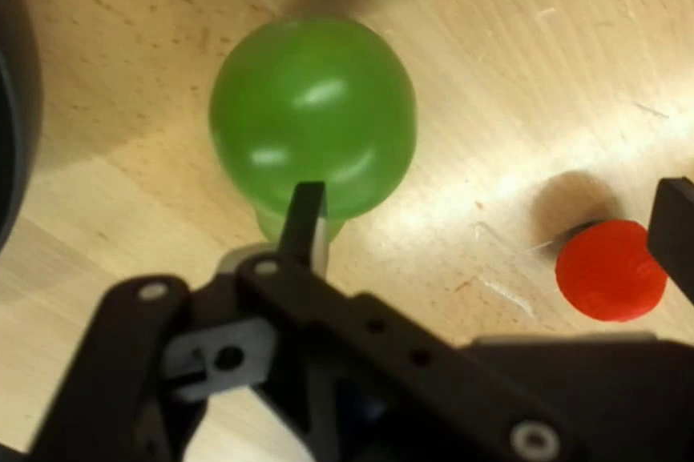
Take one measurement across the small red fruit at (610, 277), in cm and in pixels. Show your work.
True size ≈ 4.1 cm
Edges: (587, 228), (631, 320)
Size in pixels = sqrt((631 - 587)^2 + (320 - 228)^2) = 102 px
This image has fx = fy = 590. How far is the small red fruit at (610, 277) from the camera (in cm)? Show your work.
Distance from the camera = focal length * true size / size in pixels = 590 * 4.1 / 102 = 23.7 cm
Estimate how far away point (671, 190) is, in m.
0.148
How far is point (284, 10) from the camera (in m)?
0.201
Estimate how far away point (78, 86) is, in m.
0.206
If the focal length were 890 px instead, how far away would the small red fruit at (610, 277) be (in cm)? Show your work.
Distance from the camera = focal length * true size / size in pixels = 890 * 4.1 / 102 = 35.8 cm
